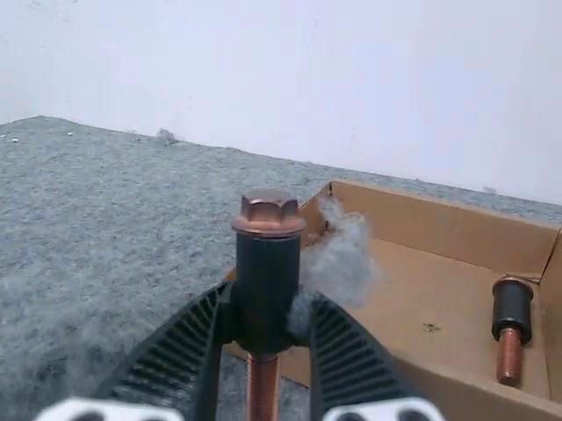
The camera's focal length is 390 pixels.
Question: Find the depth of pixel column 89, row 259. (Unit: cm) Tell me briefly.
Answer: The range from the camera to pixel column 89, row 259 is 28 centimetres.

Question: If I'm looking through this camera, how far away is pixel column 535, row 319, in cm? Tell me briefly.
Answer: In this image, the depth of pixel column 535, row 319 is roughly 25 centimetres.

Question: Pixel column 508, row 179 vs pixel column 46, row 43: is the first one nearer the camera? (yes/no)
Answer: Yes.

Question: What's the camera depth reading for pixel column 433, row 159, in cm? Tell me briefly.
Answer: The estimated depth of pixel column 433, row 159 from the camera is 48 centimetres.

Question: distance from camera to pixel column 512, row 36, in cm? Tell me briefly.
Answer: Measured from the camera, pixel column 512, row 36 is 40 centimetres away.

Question: Tell me the distance from the viewpoint to pixel column 282, row 145. (Unit: cm) Tell me briefly.
Answer: The range from the camera to pixel column 282, row 145 is 55 centimetres.

Question: How far is pixel column 46, row 43 to pixel column 433, row 159, in cm? Tell me briefly.
Answer: The Euclidean distance from pixel column 46, row 43 to pixel column 433, row 159 measures 61 centimetres.

